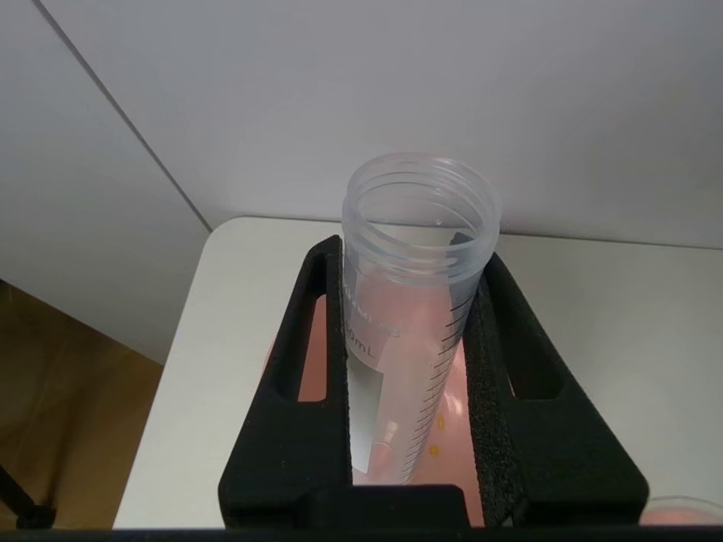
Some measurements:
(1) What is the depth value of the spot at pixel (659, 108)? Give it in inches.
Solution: 9.2 inches
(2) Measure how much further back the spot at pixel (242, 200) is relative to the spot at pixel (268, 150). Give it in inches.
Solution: 2.4 inches
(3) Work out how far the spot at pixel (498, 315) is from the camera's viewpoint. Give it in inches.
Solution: 4.0 inches
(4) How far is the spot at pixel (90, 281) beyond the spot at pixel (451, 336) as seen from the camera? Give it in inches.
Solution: 19.8 inches
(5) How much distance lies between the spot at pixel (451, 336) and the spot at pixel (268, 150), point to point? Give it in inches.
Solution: 9.1 inches
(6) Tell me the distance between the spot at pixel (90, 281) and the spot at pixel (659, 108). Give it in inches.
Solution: 24.7 inches
